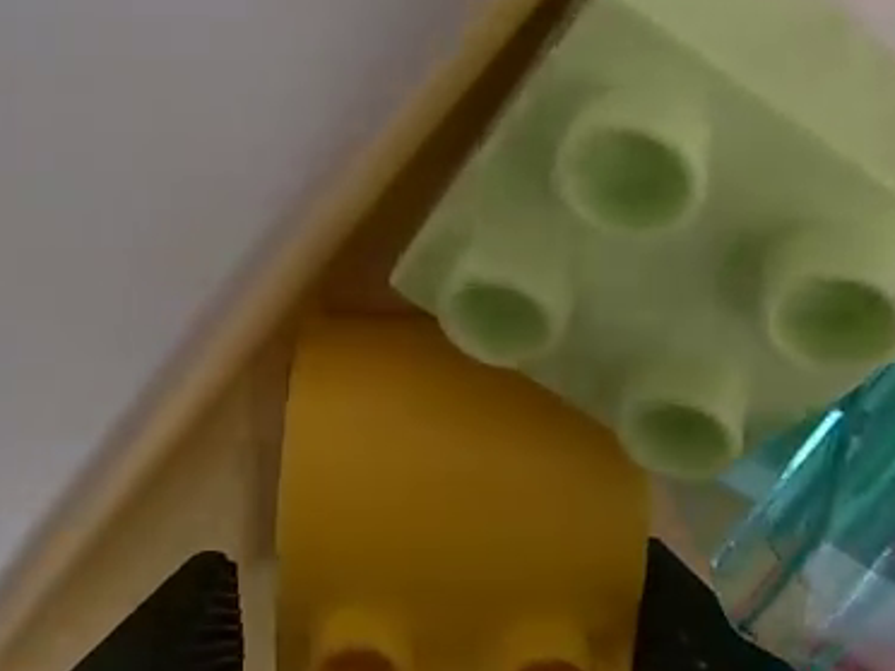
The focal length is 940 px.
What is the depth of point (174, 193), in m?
0.100
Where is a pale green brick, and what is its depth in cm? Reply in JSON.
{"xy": [715, 186], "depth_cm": 6.6}
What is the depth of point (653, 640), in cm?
7.8
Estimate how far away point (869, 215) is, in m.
0.064
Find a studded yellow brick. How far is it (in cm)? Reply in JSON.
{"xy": [463, 499], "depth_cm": 8.1}
